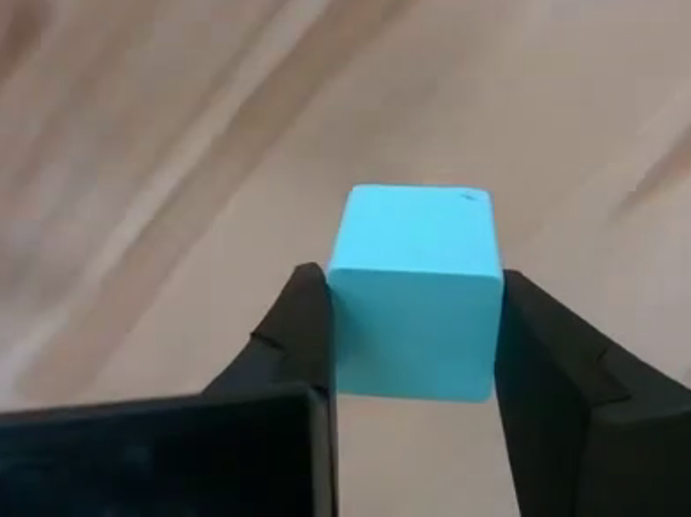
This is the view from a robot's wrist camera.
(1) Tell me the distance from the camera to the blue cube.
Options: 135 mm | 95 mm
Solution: 95 mm
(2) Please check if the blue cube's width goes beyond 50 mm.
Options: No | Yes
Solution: No
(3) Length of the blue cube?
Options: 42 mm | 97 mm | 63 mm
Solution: 42 mm
